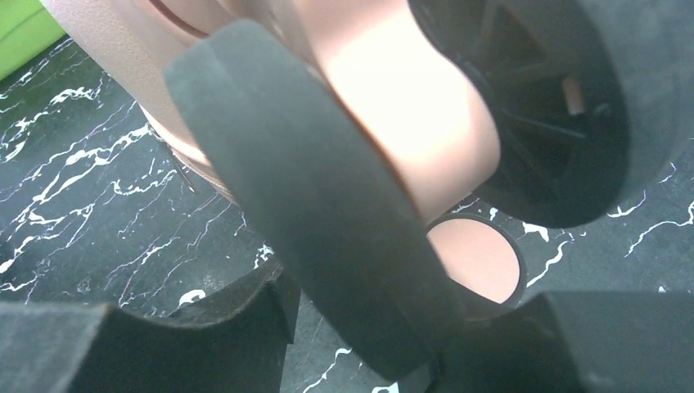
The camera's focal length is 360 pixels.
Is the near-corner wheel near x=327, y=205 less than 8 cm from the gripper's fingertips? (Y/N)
N.
